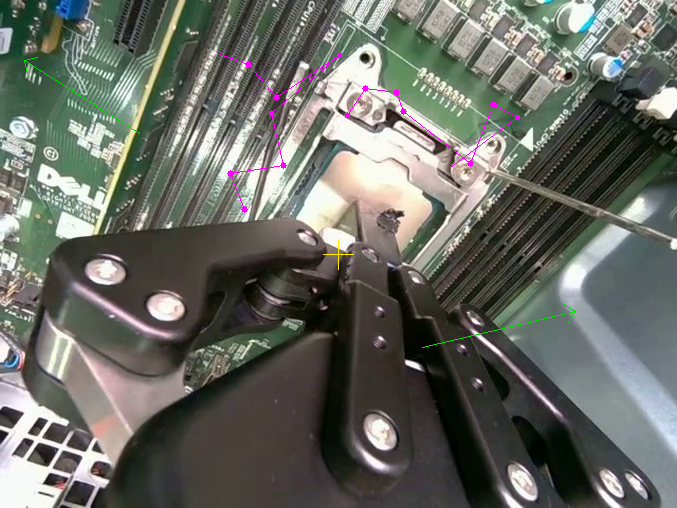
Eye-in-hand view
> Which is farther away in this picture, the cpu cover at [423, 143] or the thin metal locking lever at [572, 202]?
Given the cpu cover at [423, 143] and the thin metal locking lever at [572, 202], the farther one from the lens is the cpu cover.
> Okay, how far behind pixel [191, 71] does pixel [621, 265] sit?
Along the viewing axis, pixel [621, 265] lies beyond pixel [191, 71] by 26 millimeters.
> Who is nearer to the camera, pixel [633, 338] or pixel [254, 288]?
Of pixel [633, 338] and pixel [254, 288], nearest the camera position is pixel [254, 288].
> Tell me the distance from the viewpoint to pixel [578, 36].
The camera sees pixel [578, 36] at a depth of 136 millimeters.
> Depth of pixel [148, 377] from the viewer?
The camera depth at pixel [148, 377] is 68 millimeters.
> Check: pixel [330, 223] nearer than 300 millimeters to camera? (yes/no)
Yes.
